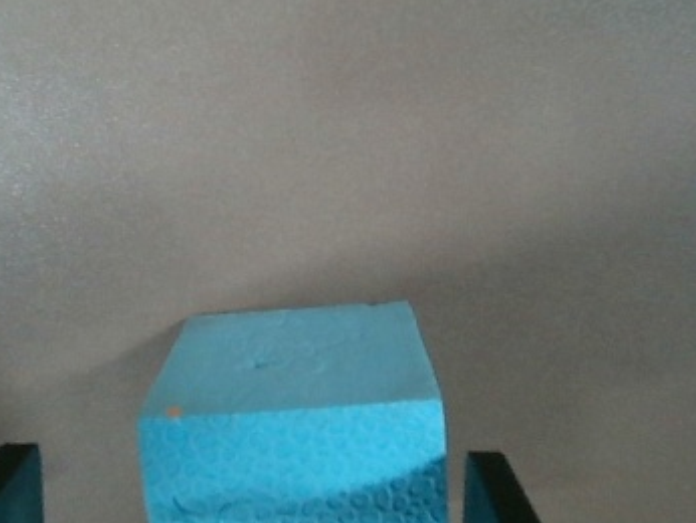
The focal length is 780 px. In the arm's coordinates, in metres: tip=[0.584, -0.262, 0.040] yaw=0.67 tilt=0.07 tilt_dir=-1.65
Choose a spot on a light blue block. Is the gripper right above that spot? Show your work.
Light blue block: pixel (292, 413)
Where the gripper would land: (253, 494)
Offset right in the picture ≈ 0.010 m
Offset up in the picture ≈ 0.024 m
Picture right, in the arm's axes = (cos(yaw), sin(yaw)) = (cos(0.67), sin(0.67)) = (0.784, 0.621)
Picture up, in the arm's axes = (-sin(yaw), cos(yaw)) = (-0.621, 0.784)
Move = offset right × picture right + offset up × picture up = 0.010 × (0.784, 0.621) + 0.024 × (-0.621, 0.784) = (-0.007, 0.025) m
Target = tip + move = (0.584, -0.262) + (-0.007, 0.025) = (0.577, -0.237) m
Length of the move = √((-0.007)² + 0.025²) = 0.026 m
Lined up (within 0.02 m)? 0.026 ≥ 0.02, so no
